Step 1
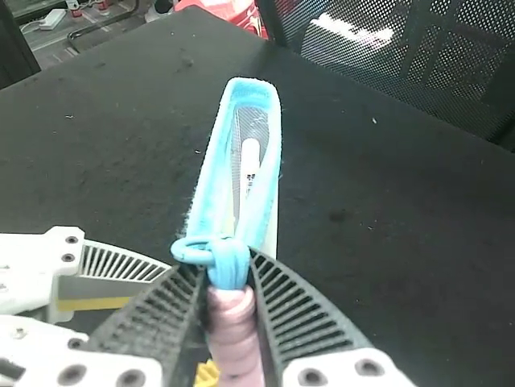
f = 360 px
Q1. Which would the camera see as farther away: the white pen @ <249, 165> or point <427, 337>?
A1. Point <427, 337>.

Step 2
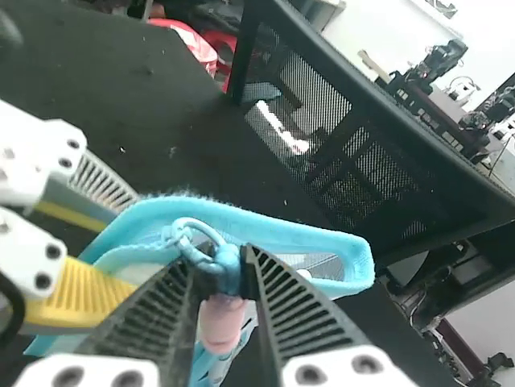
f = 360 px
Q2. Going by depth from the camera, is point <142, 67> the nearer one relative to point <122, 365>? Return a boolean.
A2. False

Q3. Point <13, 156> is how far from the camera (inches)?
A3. Around 5.4 inches.

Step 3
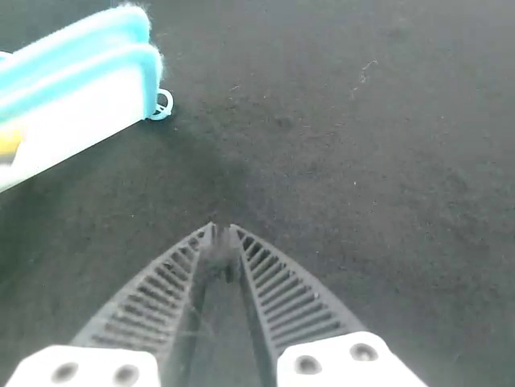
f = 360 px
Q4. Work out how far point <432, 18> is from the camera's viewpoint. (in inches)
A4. Around 11.5 inches.

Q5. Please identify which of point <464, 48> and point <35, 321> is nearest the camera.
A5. Point <35, 321>.

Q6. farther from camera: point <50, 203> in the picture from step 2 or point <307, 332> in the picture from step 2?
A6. Point <50, 203> in the picture from step 2.

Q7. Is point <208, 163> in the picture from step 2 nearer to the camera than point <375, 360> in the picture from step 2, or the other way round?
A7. Point <375, 360> in the picture from step 2.

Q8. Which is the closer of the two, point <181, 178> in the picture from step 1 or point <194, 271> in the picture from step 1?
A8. Point <194, 271> in the picture from step 1.

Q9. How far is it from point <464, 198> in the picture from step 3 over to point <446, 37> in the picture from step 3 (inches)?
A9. Around 5.5 inches.

